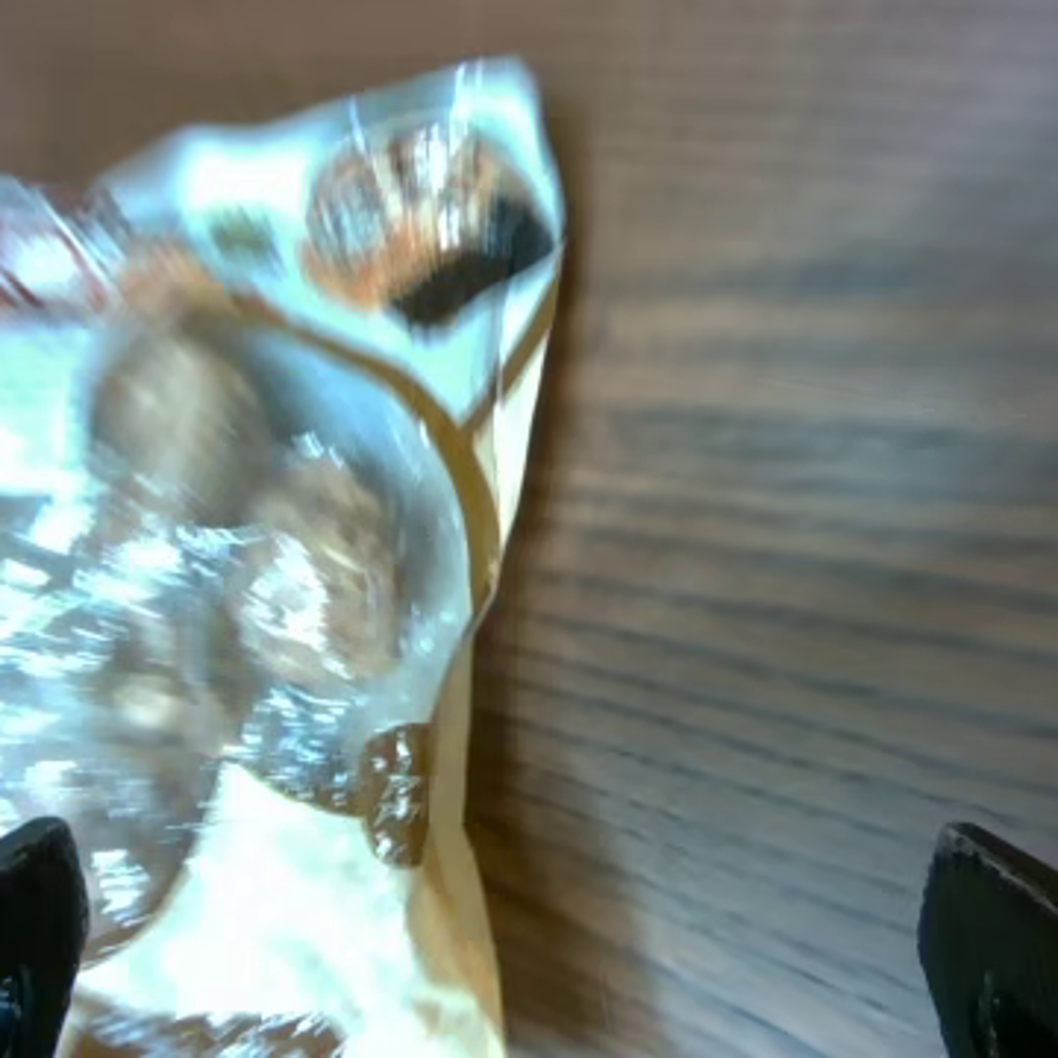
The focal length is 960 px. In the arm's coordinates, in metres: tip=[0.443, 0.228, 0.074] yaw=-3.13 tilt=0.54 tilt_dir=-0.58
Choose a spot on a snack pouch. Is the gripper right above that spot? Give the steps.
Snack pouch: at (110, 612)
Where the gripper would land: (700, 676)
Gap right in the picture ≈ -0.091 m
Gap up in the picture ≈ 0.010 m
Picture right, in the arm's axes = (cos(yaw), sin(yaw)) = (cos(-3.13), sin(-3.13)) = (-1.000, -0.012)
Picture up, in the arm's axes = (-sin(yaw), cos(yaw)) = (0.012, -1.000)
Move = gap right × picture right + gap up × picture up = -0.091 × (-1.000, -0.012) + 0.010 × (0.012, -1.000) = (0.091, -0.009) m
Goal = tip + move = (0.443, 0.228) + (0.091, -0.009) = (0.534, 0.219) m
Distance to move = √(0.091² + (-0.009)²) = 0.091 m
Lined up (within 0.02 m)? 0.091 ≥ 0.02, so no
